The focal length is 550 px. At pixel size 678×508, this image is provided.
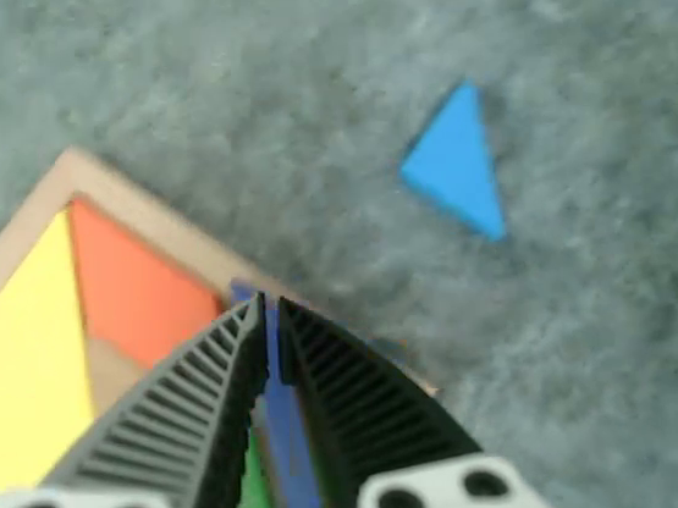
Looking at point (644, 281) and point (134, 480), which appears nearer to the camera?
point (134, 480)

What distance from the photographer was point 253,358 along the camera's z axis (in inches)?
4.38

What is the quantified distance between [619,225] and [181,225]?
4.40 inches

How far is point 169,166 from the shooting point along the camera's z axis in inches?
5.88

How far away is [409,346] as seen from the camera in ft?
0.466

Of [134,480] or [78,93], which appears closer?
[134,480]

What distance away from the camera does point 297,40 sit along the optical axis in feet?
0.505

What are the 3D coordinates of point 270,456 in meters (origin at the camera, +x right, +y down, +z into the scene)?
(-0.017, 0.050, 0.139)

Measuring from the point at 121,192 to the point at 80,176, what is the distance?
0.012m

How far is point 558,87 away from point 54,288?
0.137 metres

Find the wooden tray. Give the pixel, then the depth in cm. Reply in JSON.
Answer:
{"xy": [61, 169], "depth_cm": 14.0}

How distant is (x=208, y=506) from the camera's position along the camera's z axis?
0.261 ft

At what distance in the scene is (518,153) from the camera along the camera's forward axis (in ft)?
0.474

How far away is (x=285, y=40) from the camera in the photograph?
0.154 metres

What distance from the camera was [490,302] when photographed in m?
0.143

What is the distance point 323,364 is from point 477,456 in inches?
1.32

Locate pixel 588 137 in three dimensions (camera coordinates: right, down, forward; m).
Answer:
(0.064, -0.030, 0.144)
